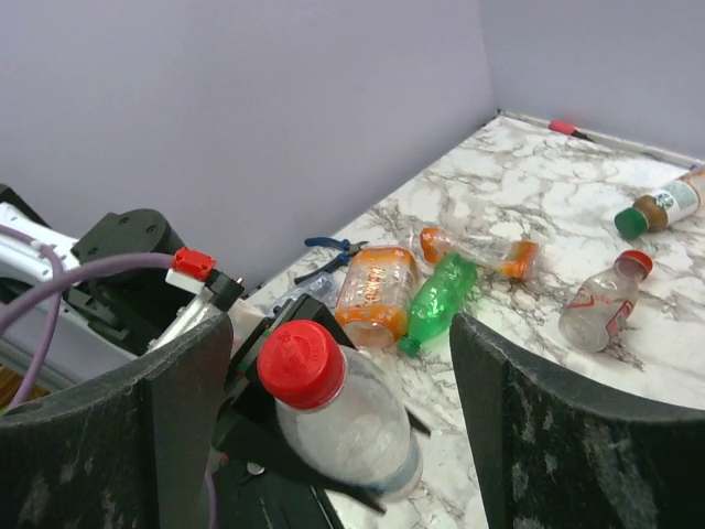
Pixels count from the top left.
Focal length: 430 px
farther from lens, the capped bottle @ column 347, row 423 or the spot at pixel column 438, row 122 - The spot at pixel column 438, row 122.
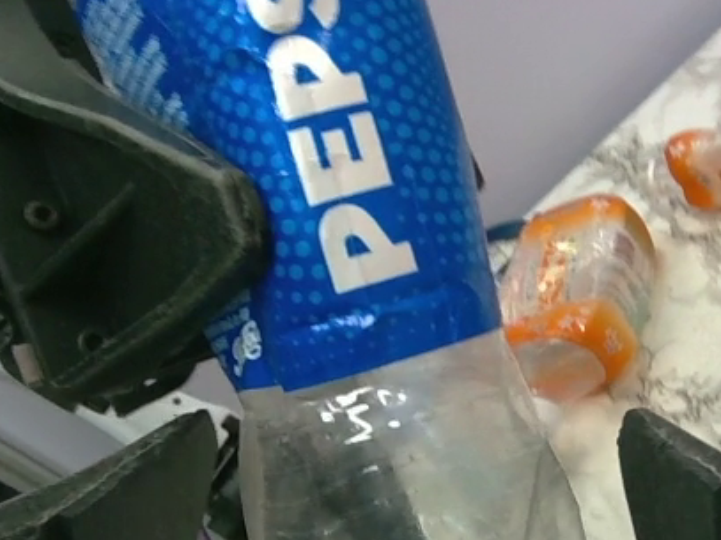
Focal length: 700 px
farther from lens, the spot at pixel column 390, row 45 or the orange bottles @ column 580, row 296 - The orange bottles @ column 580, row 296.
